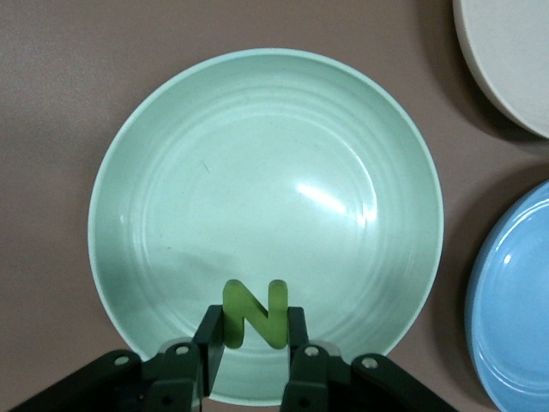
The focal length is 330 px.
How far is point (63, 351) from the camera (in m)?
0.193
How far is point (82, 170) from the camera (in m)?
0.185
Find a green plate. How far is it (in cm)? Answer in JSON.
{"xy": [269, 165], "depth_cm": 19.8}
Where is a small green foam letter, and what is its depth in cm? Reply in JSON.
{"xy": [241, 305], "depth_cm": 14.7}
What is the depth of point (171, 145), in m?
0.181
